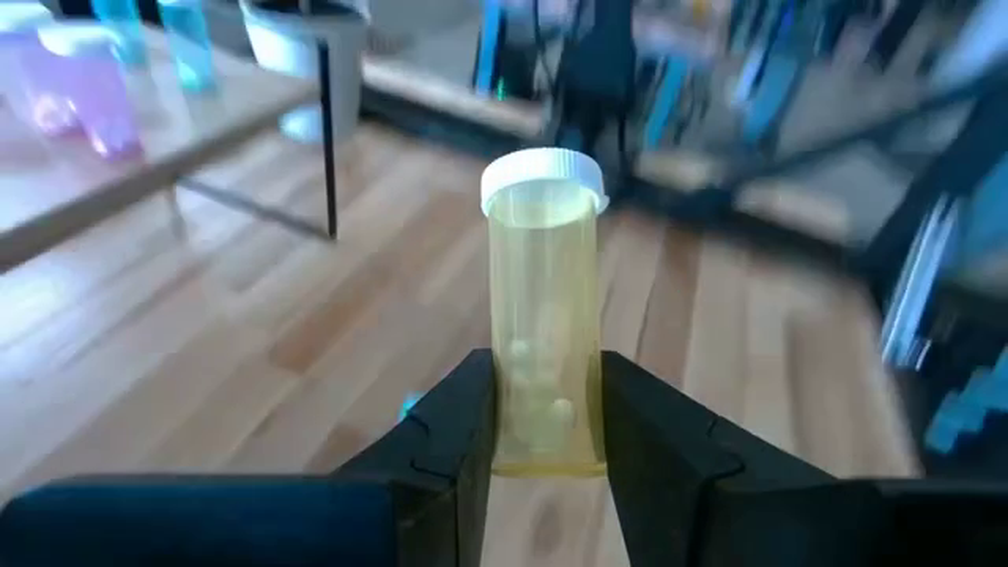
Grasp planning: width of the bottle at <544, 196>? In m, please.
0.021 metres
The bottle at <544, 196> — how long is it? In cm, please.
6.3 centimetres
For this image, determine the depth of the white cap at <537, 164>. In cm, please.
10.3 centimetres
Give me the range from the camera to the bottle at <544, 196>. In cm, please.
10.1 centimetres
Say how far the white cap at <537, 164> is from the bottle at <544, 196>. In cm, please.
0.7 centimetres
